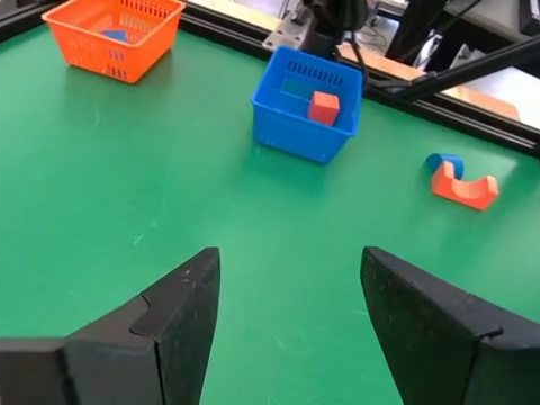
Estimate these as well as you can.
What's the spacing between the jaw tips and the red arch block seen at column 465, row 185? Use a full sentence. The gap from the gripper tips to the red arch block seen at column 465, row 185 is around 382mm.
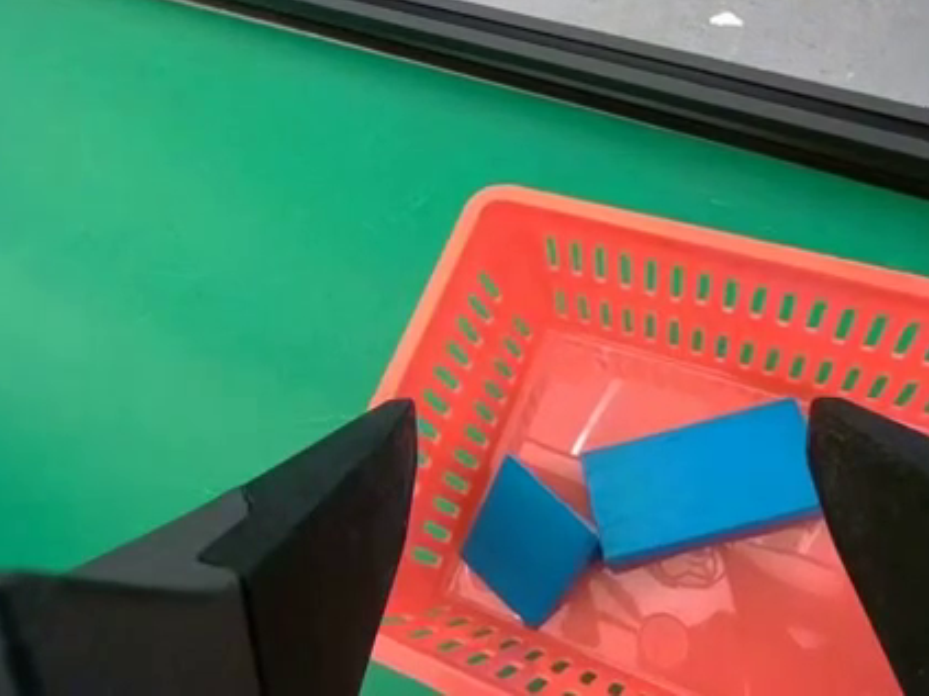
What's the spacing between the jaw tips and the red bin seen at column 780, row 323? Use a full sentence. The gap from the gripper tips to the red bin seen at column 780, row 323 is around 84mm.
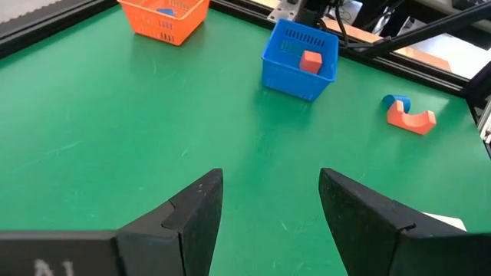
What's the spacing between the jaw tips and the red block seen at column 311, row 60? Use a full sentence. The gap from the gripper tips to the red block seen at column 311, row 60 is around 367mm.
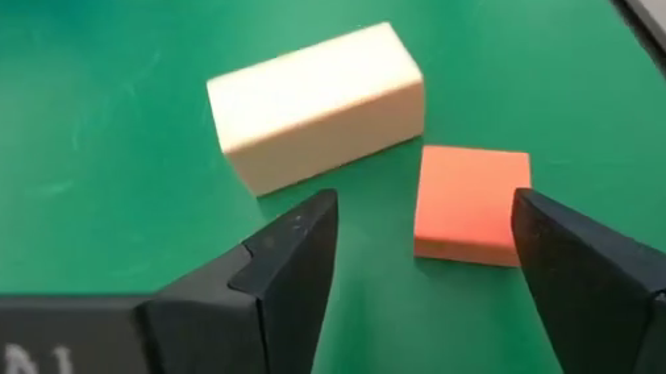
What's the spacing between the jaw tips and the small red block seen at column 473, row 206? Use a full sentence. The gap from the gripper tips to the small red block seen at column 473, row 206 is around 14mm.
